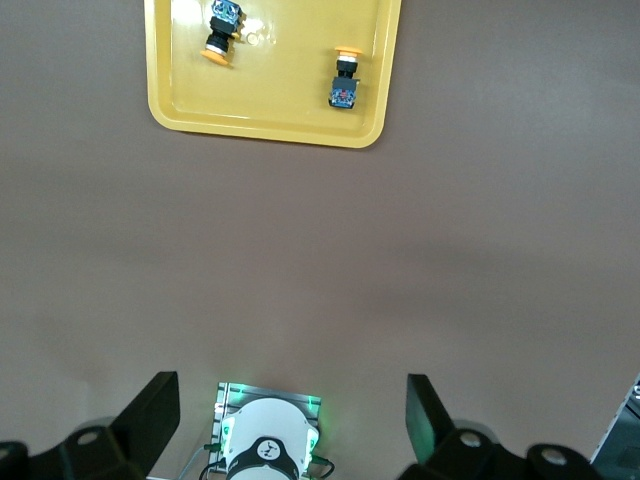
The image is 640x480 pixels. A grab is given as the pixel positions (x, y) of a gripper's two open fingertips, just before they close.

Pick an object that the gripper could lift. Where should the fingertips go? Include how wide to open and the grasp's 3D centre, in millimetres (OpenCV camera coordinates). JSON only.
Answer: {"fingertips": [[326, 76], [363, 84]], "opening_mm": 55, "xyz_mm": [32, -230, 550]}

